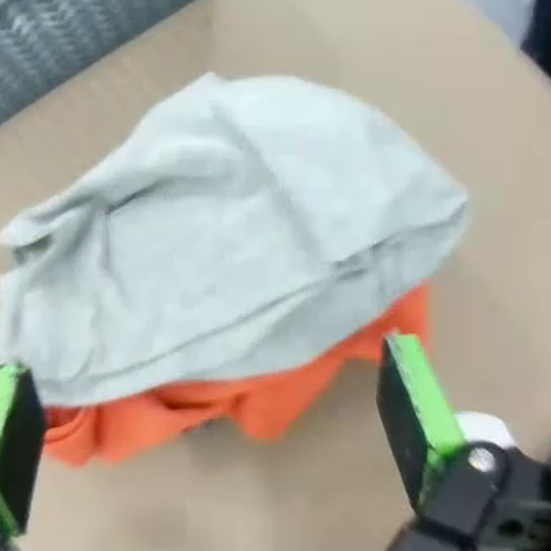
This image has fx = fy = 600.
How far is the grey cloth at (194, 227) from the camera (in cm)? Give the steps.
Actual size ≈ 16.8 cm
Edges: (127, 140), (300, 365)
Size in the image = √((300 − 127)² + (365 − 140)²) = 284 px
Depth = focal length × actual size / size in the image = 600 × 16.8 / 284 = 35.5 cm
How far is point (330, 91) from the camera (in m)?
0.341
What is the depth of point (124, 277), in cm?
34.8
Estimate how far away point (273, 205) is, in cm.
32.5
